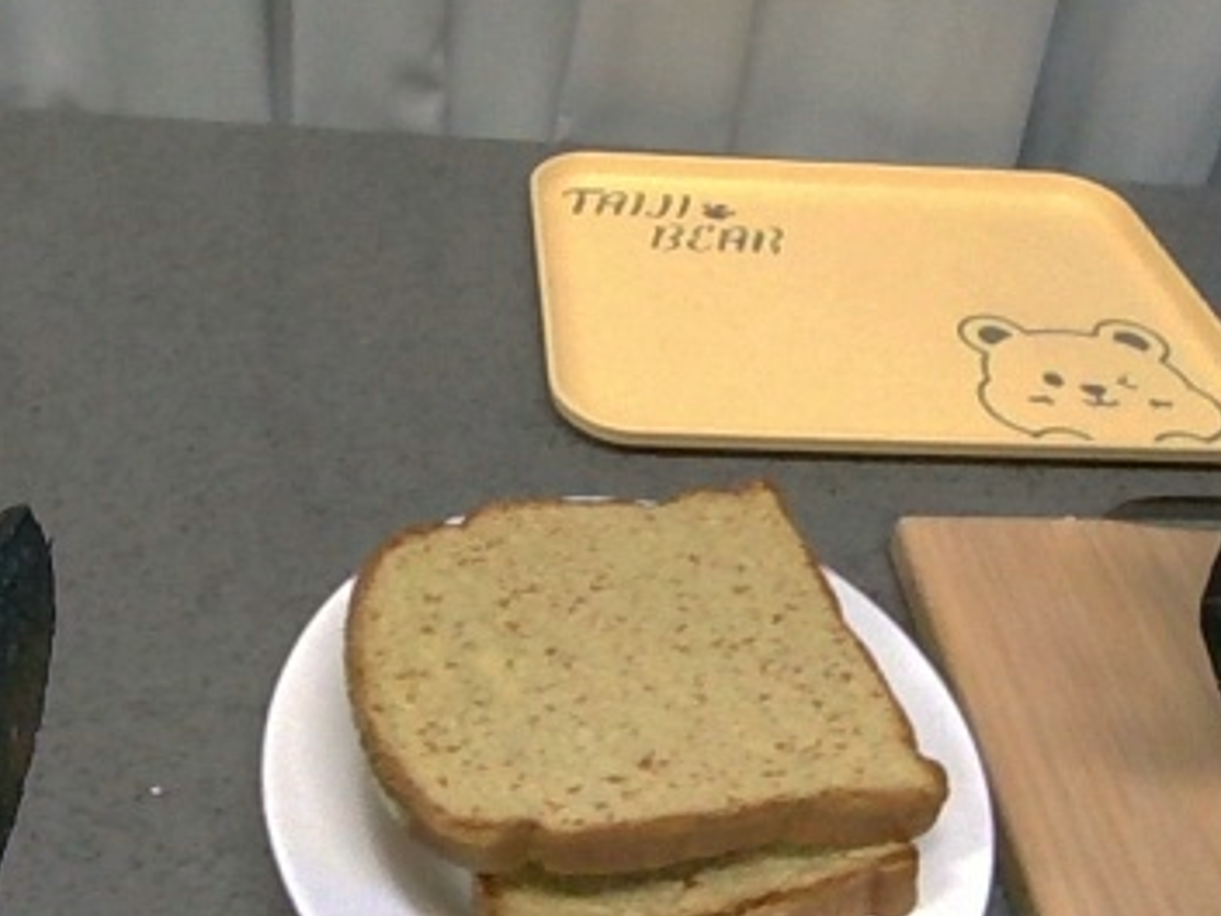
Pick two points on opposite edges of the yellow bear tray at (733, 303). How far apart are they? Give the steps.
True size ≈ 31.4 cm
Opposite edges: (542, 296), (1218, 319)
Apparent size = √((1218 − 542)² + (319 − 296)²) = 676 px
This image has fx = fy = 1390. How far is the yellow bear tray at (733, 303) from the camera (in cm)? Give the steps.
Depth = focal length × true size / apparent size = 1390 × 31.4 / 676 = 64.6 cm
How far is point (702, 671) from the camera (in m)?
0.360
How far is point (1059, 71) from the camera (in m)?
0.757
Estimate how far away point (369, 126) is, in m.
0.756
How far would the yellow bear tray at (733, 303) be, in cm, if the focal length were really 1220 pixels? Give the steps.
Depth = focal length × true size / apparent size = 1220 × 31.4 / 676 = 56.7 cm
